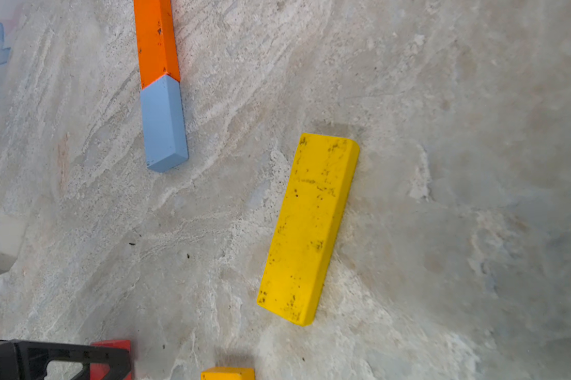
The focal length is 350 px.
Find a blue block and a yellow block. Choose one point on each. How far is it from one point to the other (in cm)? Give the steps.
Blue block: at (164, 137), depth ≈ 24.4 cm
Yellow block: at (326, 157), depth ≈ 17.7 cm
Difference across the image ≈ 10.0 cm
Depth difference = 24.4 - 17.7 = 6.7 cm
Distance = √(difference across the image² + depth difference²) = √(10.0² + 6.7²) = 12.0 cm
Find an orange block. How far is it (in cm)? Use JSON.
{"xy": [150, 0], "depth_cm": 27.4}
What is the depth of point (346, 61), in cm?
19.4
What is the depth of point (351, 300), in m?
0.18
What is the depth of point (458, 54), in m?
0.16
